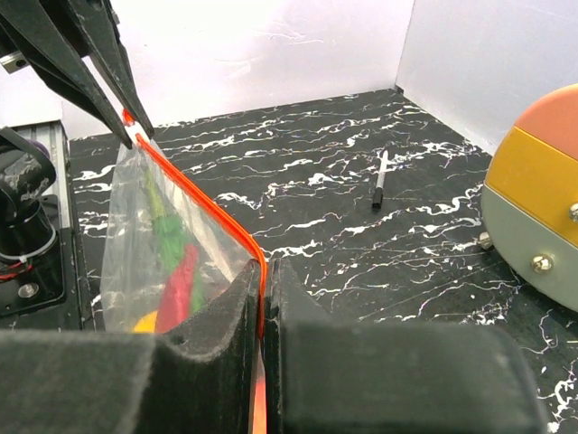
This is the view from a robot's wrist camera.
Prompt: how far away is the spot at (x=229, y=311) from the camera in this shot
Give it in millimetres.
Response: 90 mm

Prompt: Tell me the distance between the spot at (x=353, y=242) and the spot at (x=353, y=235). Give it in millimetres.
Response: 14 mm

Prompt: i need the depth for the spot at (x=353, y=235)
Give it in millimetres.
Response: 536 mm

Prompt: What depth does the camera see the spot at (x=352, y=69) at (millimetres)?
Response: 878 mm

Prompt: Looking at this photo, is the spot at (x=285, y=146) farther from the camera than the spot at (x=353, y=242)? Yes or no?
Response: yes

Prompt: Measure the straight-line distance from the spot at (x=285, y=146) to the spot at (x=229, y=311). Give it in millimetres.
Response: 627 mm

Prompt: distance the spot at (x=355, y=123) and the spot at (x=73, y=22)
Give it in millimetres.
Response: 625 mm

